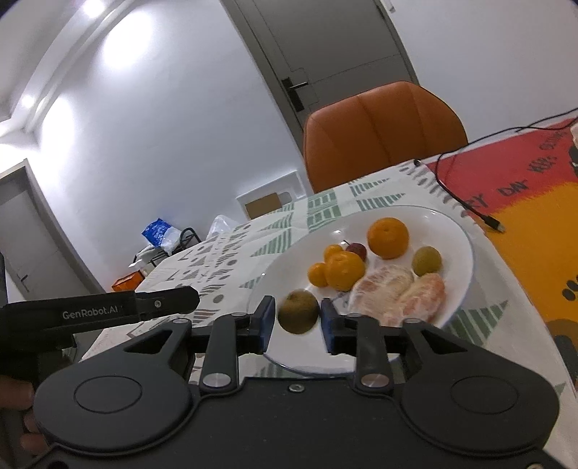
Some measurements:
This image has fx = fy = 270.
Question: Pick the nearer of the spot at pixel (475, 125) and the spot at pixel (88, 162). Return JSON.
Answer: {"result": "spot at pixel (475, 125)"}

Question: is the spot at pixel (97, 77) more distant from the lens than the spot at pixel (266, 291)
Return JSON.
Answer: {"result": true}

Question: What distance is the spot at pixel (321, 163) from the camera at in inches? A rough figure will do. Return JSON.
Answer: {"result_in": 27}

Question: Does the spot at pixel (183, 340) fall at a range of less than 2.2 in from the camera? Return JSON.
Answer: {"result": false}

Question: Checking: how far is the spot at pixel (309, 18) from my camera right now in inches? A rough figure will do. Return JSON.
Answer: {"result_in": 49}

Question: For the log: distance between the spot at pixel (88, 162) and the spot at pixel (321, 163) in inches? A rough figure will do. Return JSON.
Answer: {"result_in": 88}

